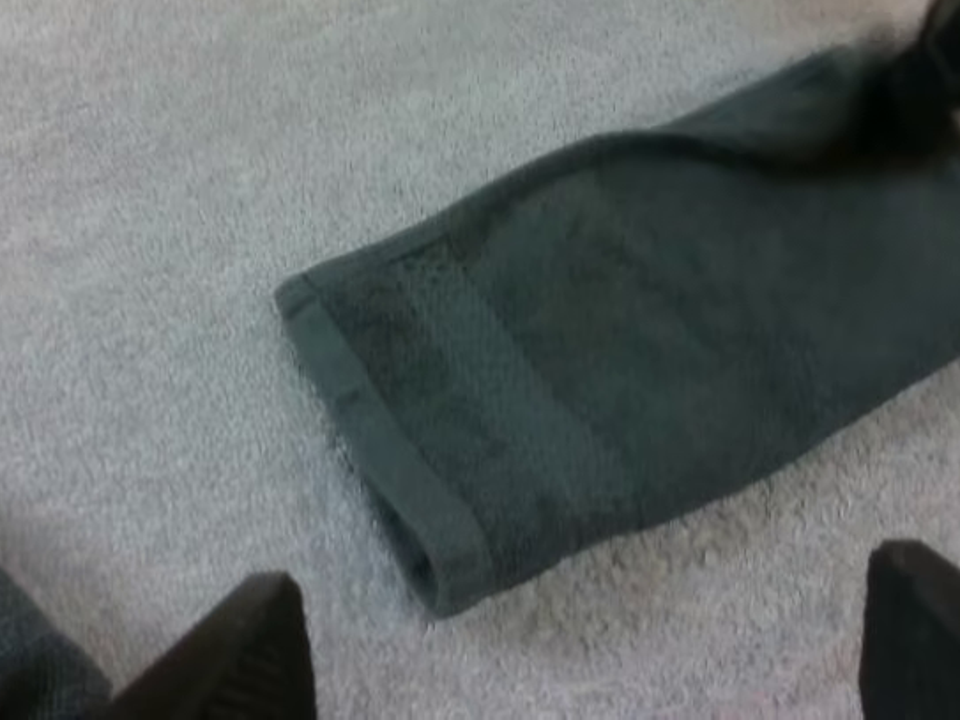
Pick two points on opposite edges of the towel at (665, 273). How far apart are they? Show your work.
True size ≈ 14.9 cm
Edges: (601, 137), (762, 476)
Size in the image = √((762 - 601)² + (476 - 137)²) = 375 px
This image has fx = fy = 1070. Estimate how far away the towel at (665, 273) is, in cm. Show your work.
Distance = focal length · true size / size in the image = 1070 · 14.9 / 375 = 42.5 cm
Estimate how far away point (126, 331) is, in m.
0.37
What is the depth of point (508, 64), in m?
0.46
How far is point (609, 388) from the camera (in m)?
0.39
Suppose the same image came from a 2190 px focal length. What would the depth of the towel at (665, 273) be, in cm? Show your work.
Distance = focal length · true size / size in the image = 2190 · 14.9 / 375 = 87.0 cm
